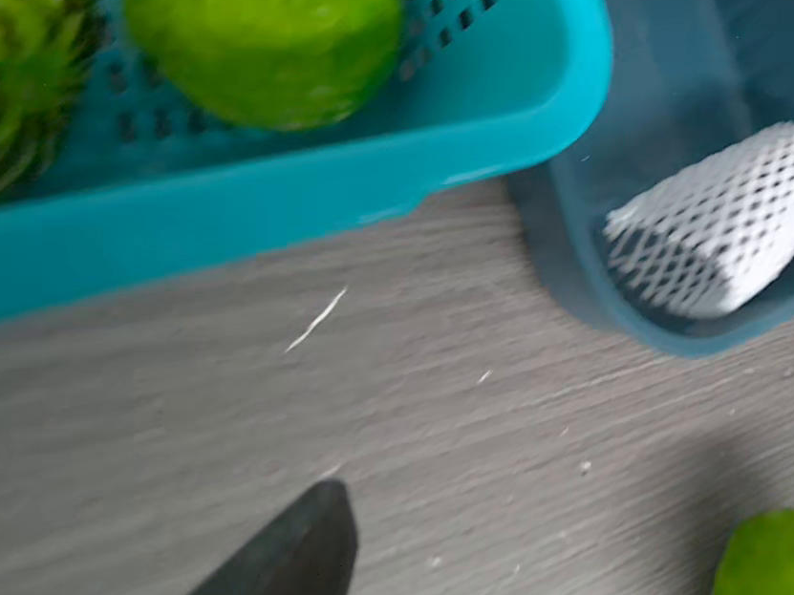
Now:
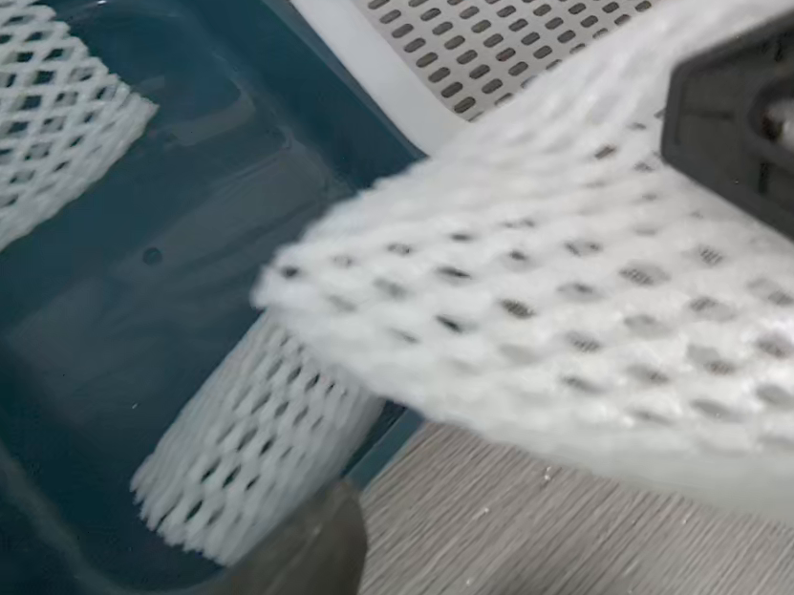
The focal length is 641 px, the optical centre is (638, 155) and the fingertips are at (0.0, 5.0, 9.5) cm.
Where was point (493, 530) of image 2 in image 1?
[750, 388]
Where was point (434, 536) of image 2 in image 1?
[722, 370]
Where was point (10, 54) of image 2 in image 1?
out of view
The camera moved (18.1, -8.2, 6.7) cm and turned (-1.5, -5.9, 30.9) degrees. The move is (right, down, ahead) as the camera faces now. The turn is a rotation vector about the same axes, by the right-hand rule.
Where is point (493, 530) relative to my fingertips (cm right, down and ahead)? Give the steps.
Match in image 1: (750, 388)
Lens distortion: small
Without the rotation = (750, 388) rotated by (1.5, 5.9, -30.9) degrees = (918, 267)
Shift in x = 918 - 493 = 425 px
Pixels from centre = 918 - 638 = 280 px
Depth = (focal length · move right - pixels from centre · move ahead) / shift = (641 · 18.1 - 280 · 6.7) / 425 = (11602.1 - 1876) / 425 = 9726.1 / 425 = 22.9 cm
Right of the camera ≈ -5.2 cm
Down from the camera ≈ 12.6 cm
From the fingertips = (right, down, depth) - fingertips = (-5.2, 12.6, 22.9) - (0.0, 5.0, 9.5) = (-5.2, 7.6, 13.4) cm
Would the fingertips close on that exact spot? no
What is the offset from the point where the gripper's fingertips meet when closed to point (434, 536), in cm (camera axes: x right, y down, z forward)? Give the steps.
Match in image 1: (722, 370)
Lens distortion: small
Without the rotation = (722, 370) rotated by (1.5, 5.9, -30.9) degrees = (883, 265)
Shift in x = 883 - 434 = 449 px
Pixels from centre = 883 - 638 = 245 px
Depth = (focal length · move right - pixels from centre · move ahead) / shift = (641 · 18.1 - 245 · 6.7) / 449 = (11602.1 - 1641.5) / 449 = 9960.6 / 449 = 22.2 cm
Right of the camera ≈ -7.1 cm
Down from the camera ≈ 12.4 cm
From the fingertips = (right, down, depth) - fingertips = (-7.1, 12.4, 22.2) - (0.0, 5.0, 9.5) = (-7.1, 7.4, 12.7) cm
Would the fingertips close on that exact spot? no
